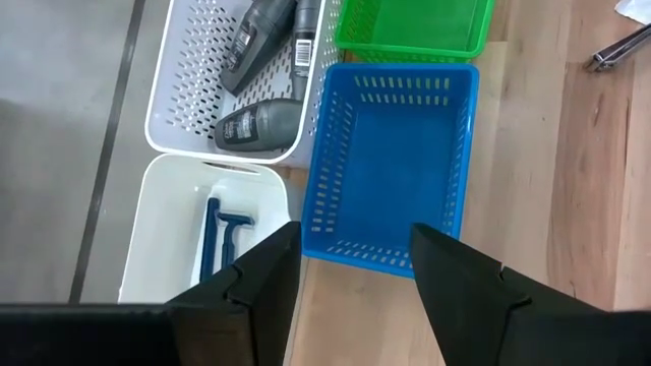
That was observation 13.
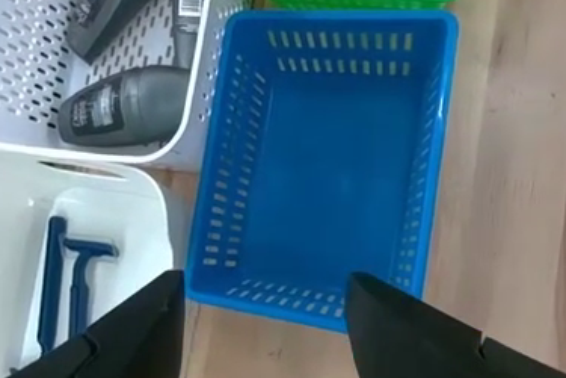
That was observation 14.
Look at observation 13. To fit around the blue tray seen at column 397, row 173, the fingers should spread 11.2 cm.
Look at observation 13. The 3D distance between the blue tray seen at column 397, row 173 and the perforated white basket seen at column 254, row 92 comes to 17.1 cm.
